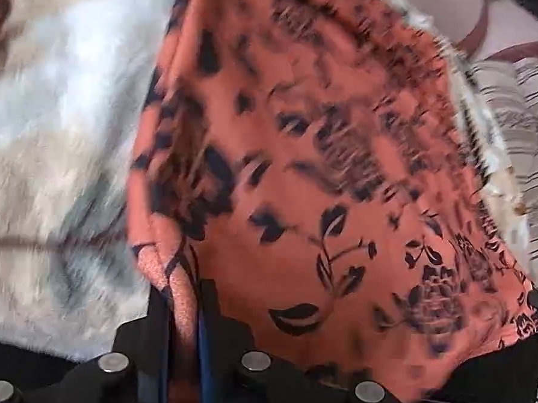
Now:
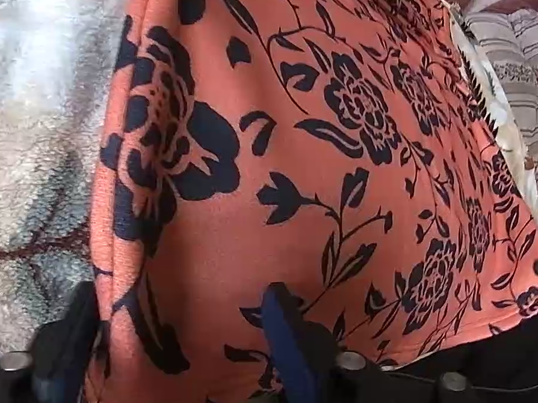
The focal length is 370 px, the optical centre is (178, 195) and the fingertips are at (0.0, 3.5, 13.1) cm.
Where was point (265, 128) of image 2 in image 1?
[261, 166]
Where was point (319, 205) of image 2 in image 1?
[302, 232]
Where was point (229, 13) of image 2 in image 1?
[239, 67]
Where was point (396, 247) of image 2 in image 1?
[387, 271]
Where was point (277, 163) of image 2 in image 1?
[269, 196]
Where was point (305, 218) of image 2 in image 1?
[290, 242]
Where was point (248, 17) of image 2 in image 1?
[255, 71]
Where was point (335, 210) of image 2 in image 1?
[317, 237]
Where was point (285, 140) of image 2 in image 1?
[277, 177]
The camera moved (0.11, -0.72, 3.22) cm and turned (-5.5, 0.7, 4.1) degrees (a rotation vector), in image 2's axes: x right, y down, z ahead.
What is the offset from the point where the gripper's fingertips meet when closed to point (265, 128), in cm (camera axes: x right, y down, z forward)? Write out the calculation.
Same point in image 1: (261, 166)
Lens distortion: too large to triangulate
Estimated depth: about 13.8 cm
Right of the camera: about 3.4 cm
Down from the camera: about -2.6 cm
From the fingertips = (right, down, depth) - fingertips = (3.4, -2.6, 13.8) - (0.0, 3.5, 13.1) = (3.4, -6.1, 0.7) cm
Would closing now pinch that exact spot? no
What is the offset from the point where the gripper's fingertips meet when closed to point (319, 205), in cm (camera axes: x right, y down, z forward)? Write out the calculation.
Same point in image 1: (302, 232)
Lens distortion: too large to triangulate
Estimated depth: about 15.0 cm
Right of the camera: about 6.0 cm
Down from the camera: about 0.4 cm
From the fingertips = (right, down, depth) - fingertips = (6.0, 0.4, 15.0) - (0.0, 3.5, 13.1) = (6.0, -3.1, 1.9) cm
Would closing now pinch that exact spot? no
